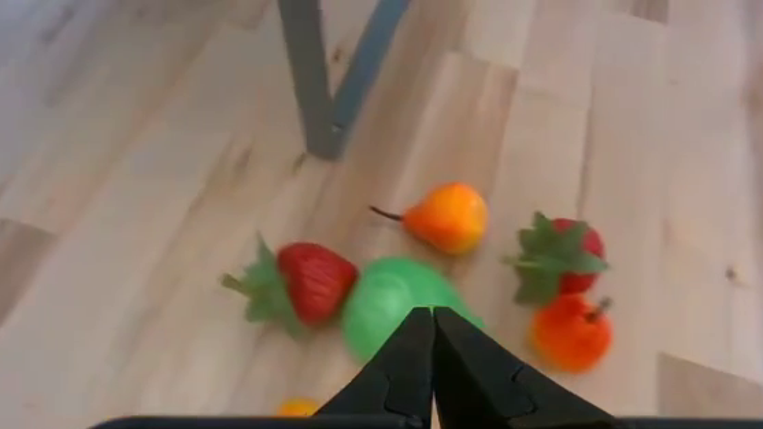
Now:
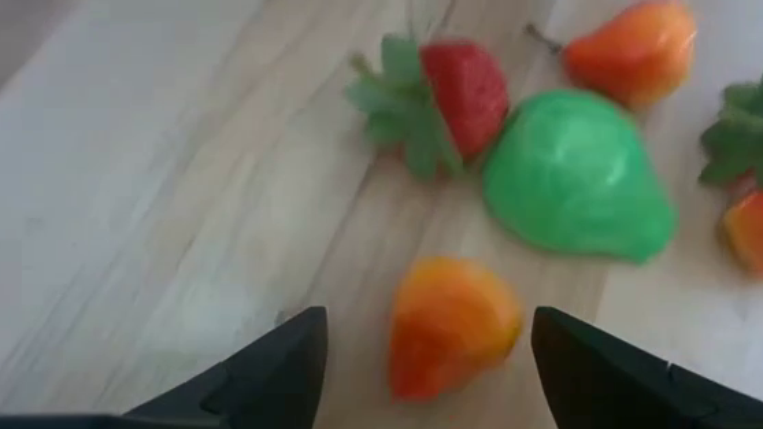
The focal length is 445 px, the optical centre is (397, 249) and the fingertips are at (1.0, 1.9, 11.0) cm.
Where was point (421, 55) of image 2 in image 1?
[277, 259]
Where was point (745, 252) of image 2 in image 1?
[541, 352]
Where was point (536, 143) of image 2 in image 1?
[365, 305]
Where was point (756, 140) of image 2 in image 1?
[537, 272]
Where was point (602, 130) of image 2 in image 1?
[418, 282]
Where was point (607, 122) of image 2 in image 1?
[423, 275]
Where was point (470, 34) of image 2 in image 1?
[334, 217]
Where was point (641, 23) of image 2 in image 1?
[440, 203]
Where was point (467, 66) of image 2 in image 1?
[307, 264]
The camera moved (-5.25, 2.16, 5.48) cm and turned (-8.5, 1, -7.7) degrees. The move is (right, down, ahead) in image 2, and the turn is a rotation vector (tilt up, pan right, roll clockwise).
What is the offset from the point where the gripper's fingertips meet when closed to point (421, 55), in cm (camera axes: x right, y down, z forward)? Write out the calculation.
Same point in image 1: (277, 259)
Lens distortion: small
Corrected for the turn = (277, 259) rotated by (8.5, -1, 7.7) degrees = (272, 176)
Shift in x = 272 - 421 = -149 px
Pixels from centre = 272 - 397 = -125 px
Depth = (focal length * move right - pixels from centre * move ahead) / shift = (445 * (-5.25) - (-125) * 5.48) / (-149) = (-2336.25 - (-685)) / (-149) = -1651.25 / (-149) = 11.1 cm
Right of the camera = (x - centre x) * depth / focal length = (421 - 397) * 11.1 / 445 = 0.6 cm
Down from the camera = (y - centre y) * depth / focal length = (55 - 249) * 11.1 / 445 = -4.8 cm
From the fingertips = (right, down, depth) - fingertips = (0.6, -4.8, 11.1) - (1.0, 1.9, 11.0) = (-0.4, -6.7, 0.1) cm
Would closing now pinch that exact spot? no
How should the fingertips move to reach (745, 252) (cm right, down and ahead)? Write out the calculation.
Same point in image 1: (541, 352)
Lens distortion: small
Corrected for the turn = (541, 352) rotated by (8.5, -1, 7.7) degrees = (519, 301)
Shift in x = 519 - 745 = -226 px
Pixels from centre = 519 - 397 = 122 px
Depth = (focal length * move right - pixels from centre * move ahead) / shift = (445 * (-5.25) - 122 * 5.48) / (-226) = (-2336.25 - 668.56) / (-226) = -3004.81 / (-226) = 13.3 cm
Right of the camera ≈ 10.6 cm
Down from the camera ≈ 0.1 cm
From the fingertips = (right, down, depth) - fingertips = (10.6, 0.1, 13.3) - (1.0, 1.9, 11.0) = (9.6, -1.8, 2.3) cm
Would closing now pinch that exact spot? no
